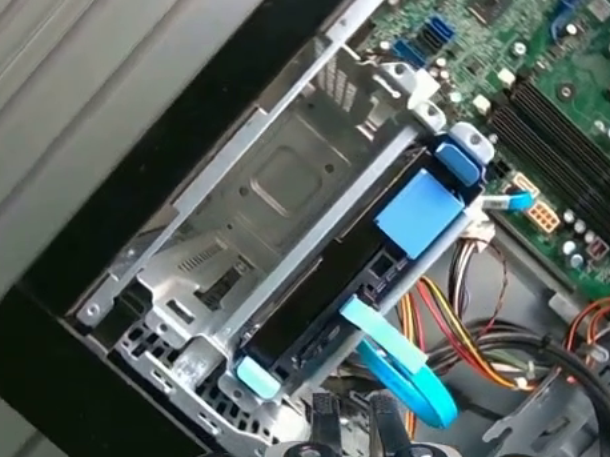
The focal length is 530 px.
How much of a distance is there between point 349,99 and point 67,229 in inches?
6.12

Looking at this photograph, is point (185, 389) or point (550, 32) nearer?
point (185, 389)

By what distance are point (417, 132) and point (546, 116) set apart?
168mm

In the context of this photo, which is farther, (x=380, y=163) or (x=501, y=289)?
(x=501, y=289)

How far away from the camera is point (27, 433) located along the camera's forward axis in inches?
14.62

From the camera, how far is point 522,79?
0.307 metres

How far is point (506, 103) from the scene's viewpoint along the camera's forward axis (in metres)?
0.313

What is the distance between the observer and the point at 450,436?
0.352m

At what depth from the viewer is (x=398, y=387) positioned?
0.768 feet

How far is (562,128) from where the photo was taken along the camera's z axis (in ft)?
1.020

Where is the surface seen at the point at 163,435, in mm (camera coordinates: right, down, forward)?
(-48, 69, 180)

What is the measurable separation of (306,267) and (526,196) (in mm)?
145

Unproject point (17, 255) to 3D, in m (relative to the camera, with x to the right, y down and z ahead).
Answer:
(-0.193, 0.018, 0.359)

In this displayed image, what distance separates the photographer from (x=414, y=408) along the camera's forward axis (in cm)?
22.8

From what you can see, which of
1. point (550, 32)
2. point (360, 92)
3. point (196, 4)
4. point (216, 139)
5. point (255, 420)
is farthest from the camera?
point (196, 4)

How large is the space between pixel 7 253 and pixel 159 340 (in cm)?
22.5

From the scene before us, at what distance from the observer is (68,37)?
34.3 centimetres

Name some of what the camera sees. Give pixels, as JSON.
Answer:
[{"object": "light-blue data cable", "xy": [397, 361]}]
